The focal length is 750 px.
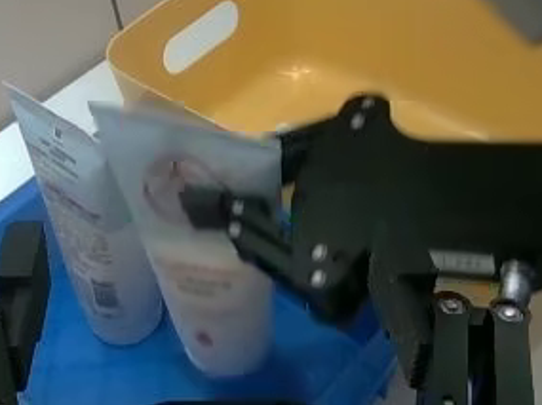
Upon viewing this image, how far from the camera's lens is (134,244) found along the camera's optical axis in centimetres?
39.5

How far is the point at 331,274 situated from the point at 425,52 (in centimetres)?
34.7

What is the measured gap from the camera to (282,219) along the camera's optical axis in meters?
0.274

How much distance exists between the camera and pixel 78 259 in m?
0.402

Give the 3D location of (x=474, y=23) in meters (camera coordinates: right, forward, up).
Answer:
(0.132, 0.502, 0.118)

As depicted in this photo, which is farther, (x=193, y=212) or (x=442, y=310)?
(x=193, y=212)

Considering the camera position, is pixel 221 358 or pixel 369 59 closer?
pixel 221 358

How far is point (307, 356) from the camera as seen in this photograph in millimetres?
456

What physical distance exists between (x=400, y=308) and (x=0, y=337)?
82 mm

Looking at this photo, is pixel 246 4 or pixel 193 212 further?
pixel 246 4

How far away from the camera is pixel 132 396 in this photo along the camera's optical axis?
0.443m

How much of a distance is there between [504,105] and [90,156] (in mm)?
317

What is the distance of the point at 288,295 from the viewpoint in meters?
0.483

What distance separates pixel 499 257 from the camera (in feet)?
0.779

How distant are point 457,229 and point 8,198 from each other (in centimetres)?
31.1

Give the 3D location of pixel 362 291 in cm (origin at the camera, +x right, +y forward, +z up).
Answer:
(2.9, 24.9, -2.9)

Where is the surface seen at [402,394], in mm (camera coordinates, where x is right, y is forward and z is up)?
(73, 440, -108)

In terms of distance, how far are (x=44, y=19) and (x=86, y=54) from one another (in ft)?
0.224

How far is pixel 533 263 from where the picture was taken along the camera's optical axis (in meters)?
0.235

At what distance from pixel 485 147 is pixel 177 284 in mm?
147

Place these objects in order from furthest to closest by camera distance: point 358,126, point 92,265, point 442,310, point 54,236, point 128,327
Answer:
point 54,236 > point 128,327 > point 92,265 > point 358,126 > point 442,310

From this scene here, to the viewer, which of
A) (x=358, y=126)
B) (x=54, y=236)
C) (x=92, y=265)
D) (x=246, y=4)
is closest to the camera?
(x=358, y=126)

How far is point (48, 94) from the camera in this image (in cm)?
66.1
